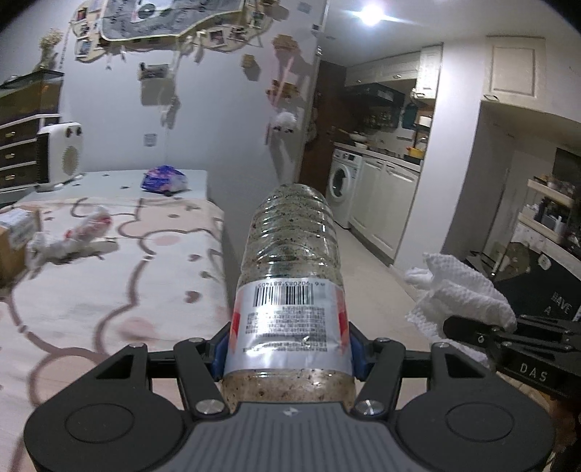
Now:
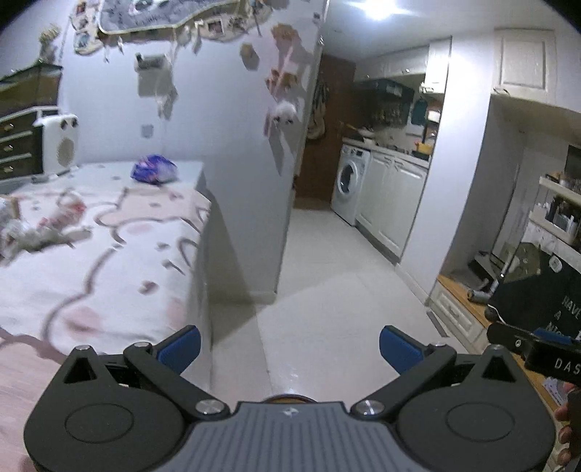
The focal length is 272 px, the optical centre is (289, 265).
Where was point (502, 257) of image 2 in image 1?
[492, 256]
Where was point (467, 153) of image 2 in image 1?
[458, 157]
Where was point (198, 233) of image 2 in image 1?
[219, 242]
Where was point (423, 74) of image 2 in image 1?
[414, 80]
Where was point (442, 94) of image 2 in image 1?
[433, 100]
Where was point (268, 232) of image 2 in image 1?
hidden
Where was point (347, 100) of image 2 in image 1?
[338, 105]
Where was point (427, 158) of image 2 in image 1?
[418, 162]
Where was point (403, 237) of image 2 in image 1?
[396, 239]
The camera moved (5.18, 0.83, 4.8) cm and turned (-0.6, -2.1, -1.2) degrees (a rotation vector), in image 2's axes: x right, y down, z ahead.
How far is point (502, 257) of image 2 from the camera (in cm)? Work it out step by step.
Match in image 1: (492, 256)
Lens distortion: too large to triangulate
Estimated depth ~ 154.7 cm
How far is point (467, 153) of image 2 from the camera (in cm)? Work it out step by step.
Match in image 1: (458, 157)
Lens distortion: too large to triangulate
Estimated depth ~ 132.7 cm
